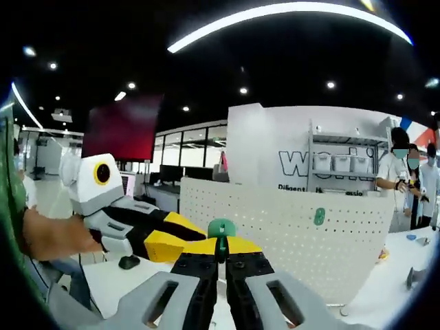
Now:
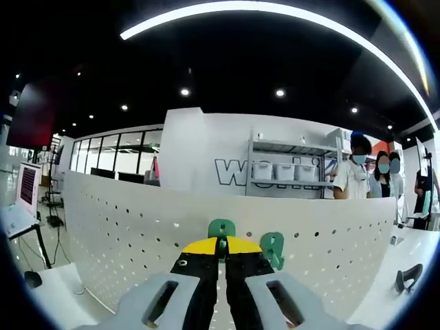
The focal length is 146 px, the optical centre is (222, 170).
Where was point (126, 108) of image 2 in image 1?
[188, 109]
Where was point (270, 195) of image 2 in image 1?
[329, 186]
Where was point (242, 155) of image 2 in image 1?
[303, 147]
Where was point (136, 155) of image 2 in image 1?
[201, 149]
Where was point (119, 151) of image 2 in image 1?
[183, 147]
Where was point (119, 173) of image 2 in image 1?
[186, 167]
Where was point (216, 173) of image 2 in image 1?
[280, 164]
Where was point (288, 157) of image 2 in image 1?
[345, 147]
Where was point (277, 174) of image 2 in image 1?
[335, 166]
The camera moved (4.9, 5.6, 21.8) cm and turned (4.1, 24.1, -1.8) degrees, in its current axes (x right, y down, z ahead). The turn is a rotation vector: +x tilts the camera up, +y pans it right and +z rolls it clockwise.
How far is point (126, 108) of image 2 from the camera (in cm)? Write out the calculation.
Match in image 1: (188, 109)
Lens distortion: too large to triangulate
Estimated depth ≈ 287.4 cm
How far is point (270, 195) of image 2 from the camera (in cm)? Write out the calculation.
Match in image 1: (329, 186)
Lens distortion: too large to triangulate
Estimated depth ≈ 245.1 cm
